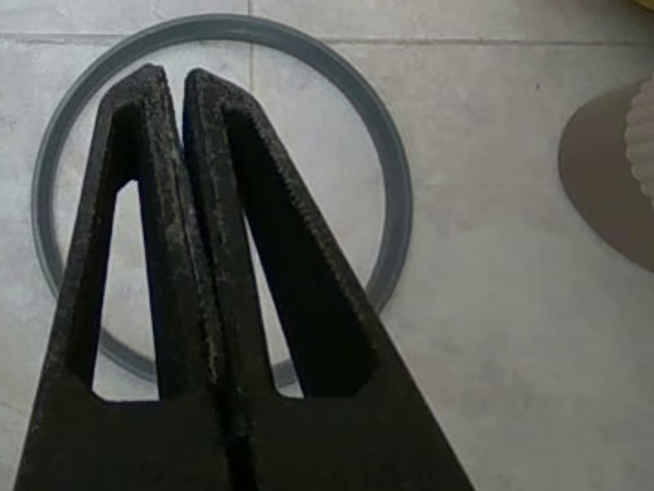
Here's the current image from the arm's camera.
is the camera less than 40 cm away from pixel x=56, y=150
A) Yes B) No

B)

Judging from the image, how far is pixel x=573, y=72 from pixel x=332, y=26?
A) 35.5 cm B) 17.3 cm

B)

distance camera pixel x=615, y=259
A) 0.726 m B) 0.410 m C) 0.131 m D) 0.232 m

A)

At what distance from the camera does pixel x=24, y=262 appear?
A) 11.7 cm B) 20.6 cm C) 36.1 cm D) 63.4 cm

D)

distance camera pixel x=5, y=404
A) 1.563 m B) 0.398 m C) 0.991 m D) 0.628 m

D)

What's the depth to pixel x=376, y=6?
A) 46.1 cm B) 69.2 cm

B)

